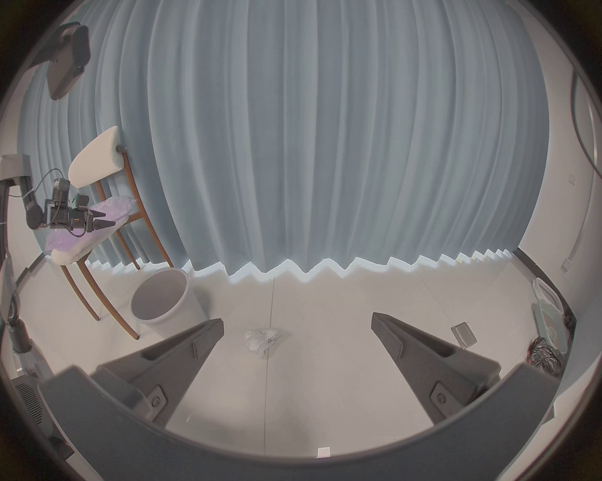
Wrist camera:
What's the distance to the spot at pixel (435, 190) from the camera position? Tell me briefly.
572 millimeters from the camera.

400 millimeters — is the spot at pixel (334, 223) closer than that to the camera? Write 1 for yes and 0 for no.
0

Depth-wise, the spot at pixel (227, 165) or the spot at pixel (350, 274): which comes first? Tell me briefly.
Should be the spot at pixel (227, 165).

